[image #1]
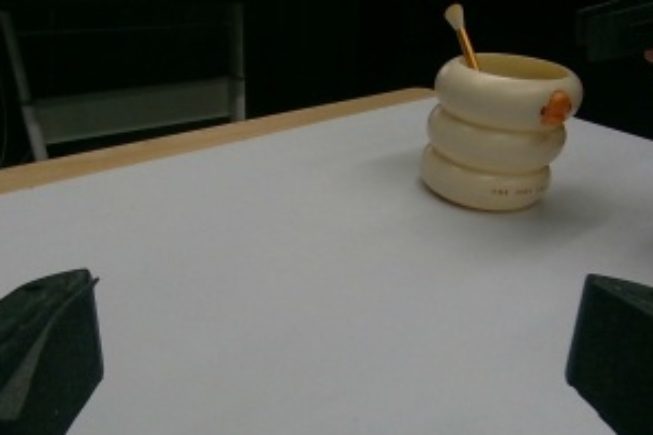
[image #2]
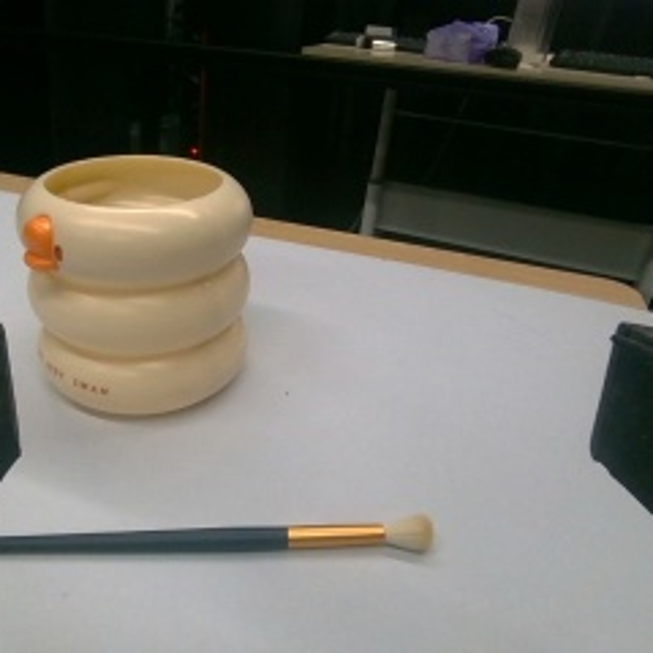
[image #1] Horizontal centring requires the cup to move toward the left.
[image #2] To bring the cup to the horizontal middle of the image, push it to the right.
